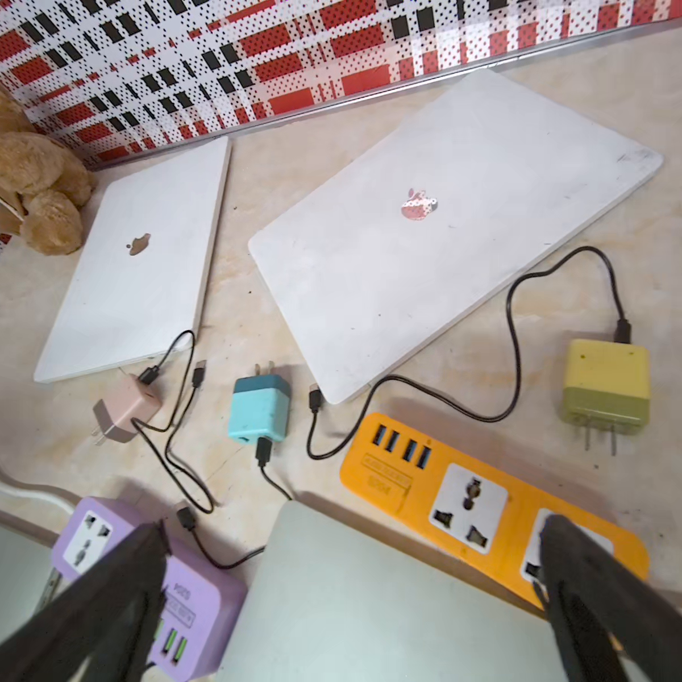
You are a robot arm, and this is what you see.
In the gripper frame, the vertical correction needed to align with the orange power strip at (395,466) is 8.7 cm down.
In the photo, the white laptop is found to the right of the gripper.
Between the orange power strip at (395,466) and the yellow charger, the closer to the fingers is the orange power strip.
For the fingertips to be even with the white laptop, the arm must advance 26.9 cm.
